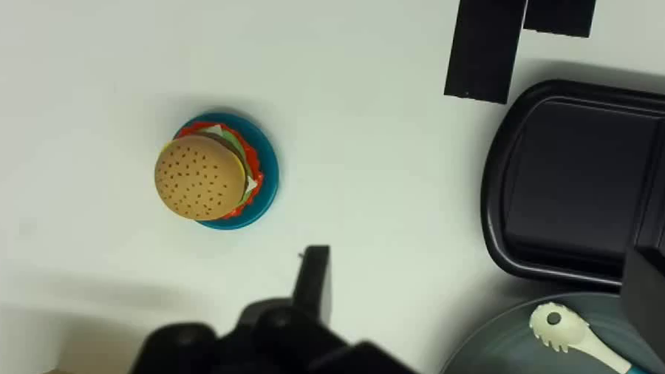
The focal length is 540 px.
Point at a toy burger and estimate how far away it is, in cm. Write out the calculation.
Pixel: (215, 166)
Opposite edges: (164, 148), (275, 191)
Apparent size = √((275 - 164)² + (191 - 148)²) = 119 px
True size ≈ 9.5 cm
Distance = focal length × true size / apparent size = 540 × 9.5 / 119 = 43.1 cm
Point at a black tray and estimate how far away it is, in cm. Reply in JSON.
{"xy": [625, 168], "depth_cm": 42.9}
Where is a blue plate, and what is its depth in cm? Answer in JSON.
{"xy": [238, 124], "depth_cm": 45.0}
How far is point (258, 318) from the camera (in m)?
0.115
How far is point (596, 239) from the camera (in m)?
0.441
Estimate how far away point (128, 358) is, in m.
0.511
